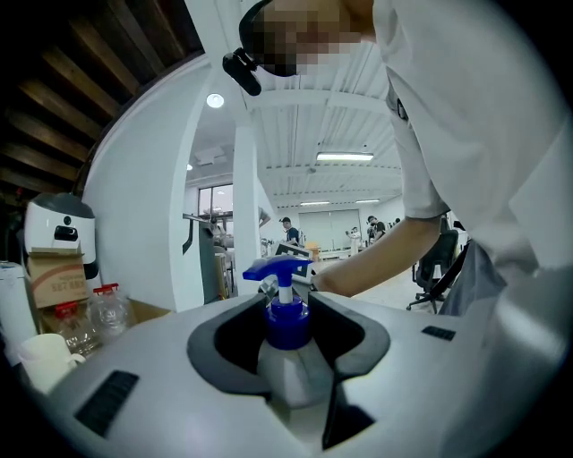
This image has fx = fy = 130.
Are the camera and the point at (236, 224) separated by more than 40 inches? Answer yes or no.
Yes.
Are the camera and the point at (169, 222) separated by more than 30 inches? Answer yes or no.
No.
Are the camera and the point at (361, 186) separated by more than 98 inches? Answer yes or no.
Yes.
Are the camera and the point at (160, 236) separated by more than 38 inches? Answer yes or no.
No.
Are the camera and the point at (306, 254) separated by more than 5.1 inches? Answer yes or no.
Yes.
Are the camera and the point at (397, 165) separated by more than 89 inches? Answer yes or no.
Yes.
